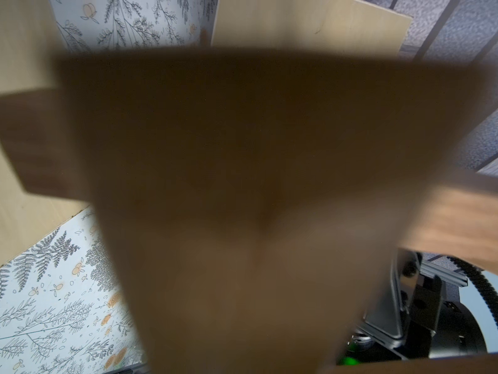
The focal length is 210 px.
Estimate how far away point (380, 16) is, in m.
0.319
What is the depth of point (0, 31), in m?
0.158
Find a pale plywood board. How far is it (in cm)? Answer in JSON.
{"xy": [354, 27], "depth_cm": 32.4}
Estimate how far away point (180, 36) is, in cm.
33.7
